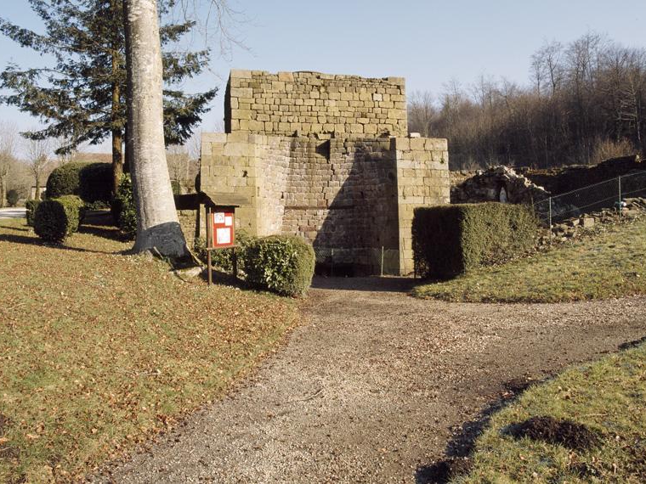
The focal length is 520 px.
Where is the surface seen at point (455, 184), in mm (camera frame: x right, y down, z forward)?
(6080, -2637, 23891)

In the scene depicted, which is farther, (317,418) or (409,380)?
(409,380)

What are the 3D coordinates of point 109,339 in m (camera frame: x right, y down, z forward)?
(-2.62, 1.19, 6.43)

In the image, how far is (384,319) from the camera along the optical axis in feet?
30.4

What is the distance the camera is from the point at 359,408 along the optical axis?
5.32 m

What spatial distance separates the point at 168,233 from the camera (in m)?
11.2

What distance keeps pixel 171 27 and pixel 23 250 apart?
13.4 meters

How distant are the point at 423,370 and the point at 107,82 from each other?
18.4 m

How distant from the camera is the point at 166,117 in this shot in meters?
21.1

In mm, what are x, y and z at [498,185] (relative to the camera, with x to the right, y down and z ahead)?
(7562, -2434, 22355)

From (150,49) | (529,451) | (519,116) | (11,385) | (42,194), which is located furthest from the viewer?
(519,116)

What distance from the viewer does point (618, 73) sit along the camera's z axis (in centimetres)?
4485

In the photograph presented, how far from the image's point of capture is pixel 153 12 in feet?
36.5

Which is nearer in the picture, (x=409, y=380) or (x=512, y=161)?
(x=409, y=380)

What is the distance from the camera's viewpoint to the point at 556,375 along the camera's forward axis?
18.5 ft

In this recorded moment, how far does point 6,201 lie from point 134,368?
52.8 m

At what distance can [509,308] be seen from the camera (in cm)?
955

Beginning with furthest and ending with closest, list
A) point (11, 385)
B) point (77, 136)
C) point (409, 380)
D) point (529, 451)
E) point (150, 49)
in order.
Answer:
point (77, 136)
point (150, 49)
point (409, 380)
point (11, 385)
point (529, 451)

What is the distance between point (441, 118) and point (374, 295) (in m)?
60.3

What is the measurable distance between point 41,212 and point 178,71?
9564 millimetres

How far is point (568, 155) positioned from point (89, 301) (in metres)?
44.7

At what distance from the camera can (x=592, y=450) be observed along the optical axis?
150 inches

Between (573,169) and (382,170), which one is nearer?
(382,170)
